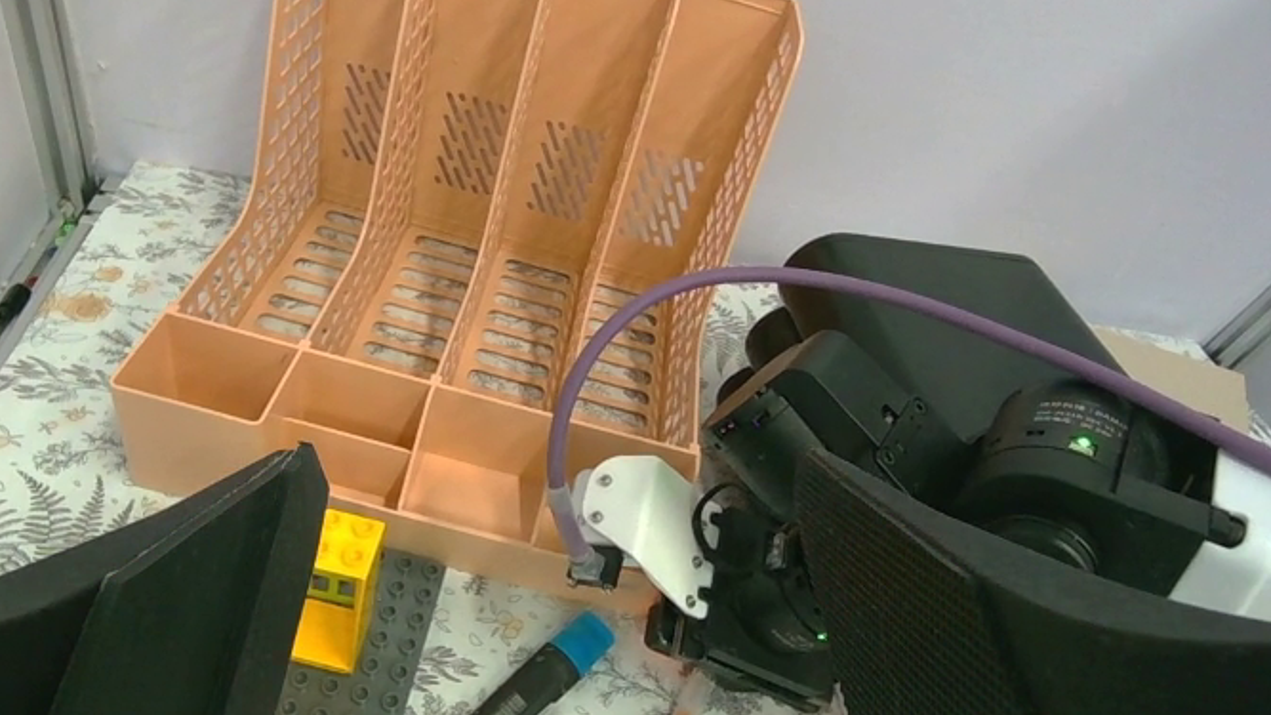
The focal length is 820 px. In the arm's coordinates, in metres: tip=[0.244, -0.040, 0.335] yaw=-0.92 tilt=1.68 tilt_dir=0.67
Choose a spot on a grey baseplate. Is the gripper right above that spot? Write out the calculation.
Grey baseplate: pixel (340, 712)
Spot straight below the gripper: below the image
Gap right in the image: about -0.044 m
Gap up in the image: about 0.083 m
Image right, in the arm's axes = (cos(yaw), sin(yaw)) = (cos(-0.92), sin(-0.92)) = (0.606, -0.796)
Image up, in the arm's axes = (-sin(yaw), cos(yaw)) = (0.796, 0.606)
Move = gap right * image right + gap up * image up = -0.044 * (0.606, -0.796) + 0.083 * (0.796, 0.606) = (0.039, 0.085) m
New position = tip + move = (0.244, -0.040) + (0.039, 0.085) = (0.283, 0.045) m
Length of the move = sqrt(0.039^2 + 0.085^2) = 0.094 m
Lined up (within 0.02 m)? 0.094 >= 0.02, so no
